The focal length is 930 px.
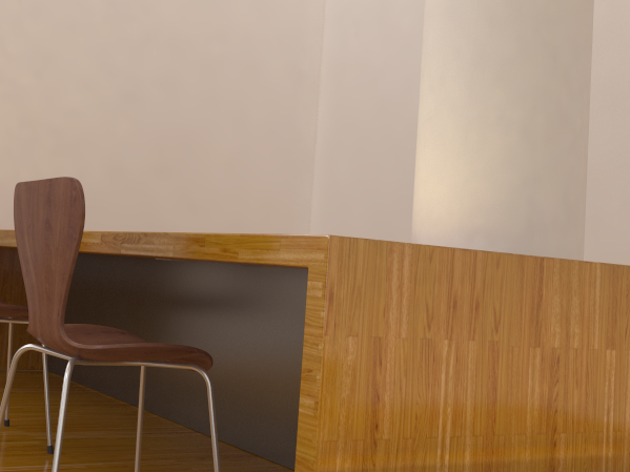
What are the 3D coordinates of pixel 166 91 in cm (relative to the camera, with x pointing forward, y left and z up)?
(522, 84, 82)

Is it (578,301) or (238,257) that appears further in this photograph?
(578,301)

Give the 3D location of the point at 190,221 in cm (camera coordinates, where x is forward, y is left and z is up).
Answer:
(533, 71, 8)

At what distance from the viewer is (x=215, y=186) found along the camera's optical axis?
5.42 m

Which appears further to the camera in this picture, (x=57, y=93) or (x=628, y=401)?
(x=57, y=93)

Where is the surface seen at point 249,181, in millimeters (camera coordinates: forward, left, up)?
(5555, 390, 327)

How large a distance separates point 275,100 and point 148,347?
4093 millimetres

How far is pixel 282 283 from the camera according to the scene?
9.06 ft

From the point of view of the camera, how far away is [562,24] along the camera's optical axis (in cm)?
229

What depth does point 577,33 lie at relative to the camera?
233 cm

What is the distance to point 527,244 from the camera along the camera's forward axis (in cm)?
225

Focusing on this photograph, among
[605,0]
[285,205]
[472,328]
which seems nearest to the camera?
[472,328]

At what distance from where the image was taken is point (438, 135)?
235 cm

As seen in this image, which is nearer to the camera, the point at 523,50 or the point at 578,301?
the point at 578,301

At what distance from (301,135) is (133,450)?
333cm

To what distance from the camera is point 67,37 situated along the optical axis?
4.88 m

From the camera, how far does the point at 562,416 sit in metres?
1.65

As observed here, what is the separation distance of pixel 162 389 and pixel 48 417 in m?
0.78

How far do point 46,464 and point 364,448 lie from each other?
1323 mm

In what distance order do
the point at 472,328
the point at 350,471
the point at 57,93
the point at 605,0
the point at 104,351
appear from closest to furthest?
the point at 350,471, the point at 472,328, the point at 104,351, the point at 605,0, the point at 57,93

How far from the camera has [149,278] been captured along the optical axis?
3.49 metres

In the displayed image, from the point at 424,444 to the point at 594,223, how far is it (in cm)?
285

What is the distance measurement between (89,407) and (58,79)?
213 centimetres
